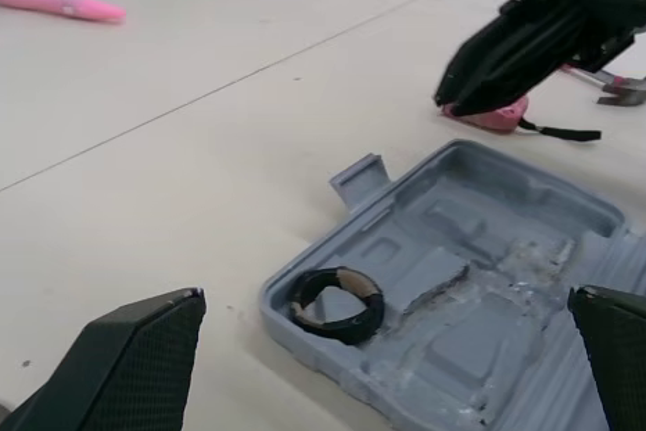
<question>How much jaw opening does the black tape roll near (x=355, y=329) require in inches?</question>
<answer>about 1.7 in</answer>
